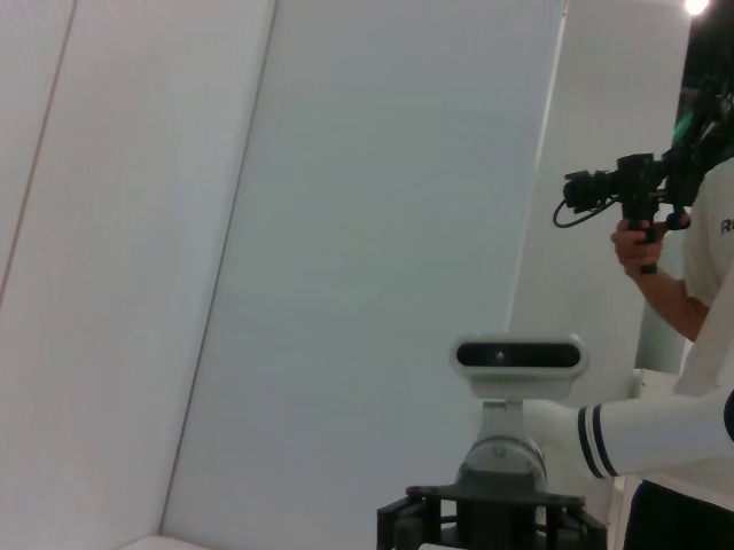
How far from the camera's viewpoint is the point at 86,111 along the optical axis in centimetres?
58.8

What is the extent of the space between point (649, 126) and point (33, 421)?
4.977 ft

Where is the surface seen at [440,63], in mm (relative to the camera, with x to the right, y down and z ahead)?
(100, -265, 861)

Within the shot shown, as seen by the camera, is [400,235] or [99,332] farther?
[400,235]

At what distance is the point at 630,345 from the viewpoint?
64.07 inches

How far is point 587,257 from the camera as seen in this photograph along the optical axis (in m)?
1.650

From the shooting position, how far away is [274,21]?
0.896 meters

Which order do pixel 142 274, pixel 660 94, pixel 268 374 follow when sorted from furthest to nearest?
pixel 660 94 → pixel 268 374 → pixel 142 274

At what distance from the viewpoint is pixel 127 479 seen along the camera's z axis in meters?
0.740

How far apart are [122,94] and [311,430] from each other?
0.423 m

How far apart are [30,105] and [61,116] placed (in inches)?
1.37

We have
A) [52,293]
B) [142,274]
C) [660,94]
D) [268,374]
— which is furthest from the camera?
[660,94]

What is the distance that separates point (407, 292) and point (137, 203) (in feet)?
1.060

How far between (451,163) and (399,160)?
6.2 cm

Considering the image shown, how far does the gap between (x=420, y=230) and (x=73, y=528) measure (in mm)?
482

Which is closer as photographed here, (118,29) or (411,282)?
(118,29)

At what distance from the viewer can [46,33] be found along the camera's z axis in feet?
1.736

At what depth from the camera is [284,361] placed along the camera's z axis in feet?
2.739

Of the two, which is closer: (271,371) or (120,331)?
(120,331)

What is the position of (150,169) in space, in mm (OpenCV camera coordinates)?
(-206, -108, 691)

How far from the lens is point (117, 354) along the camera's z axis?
686 millimetres

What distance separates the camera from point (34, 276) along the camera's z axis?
1.838 ft

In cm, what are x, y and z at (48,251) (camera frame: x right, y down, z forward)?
(-25.2, -2.2, 57.0)
